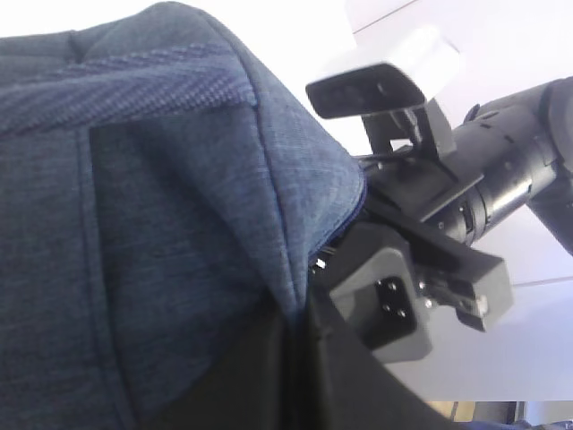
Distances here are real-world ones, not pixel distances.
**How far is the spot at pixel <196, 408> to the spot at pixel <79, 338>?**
Approximately 0.047 m.

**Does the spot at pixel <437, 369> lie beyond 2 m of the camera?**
No.

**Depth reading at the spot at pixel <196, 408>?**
Approximately 0.065 m.

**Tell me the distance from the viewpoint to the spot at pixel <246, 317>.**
Approximately 0.107 m.

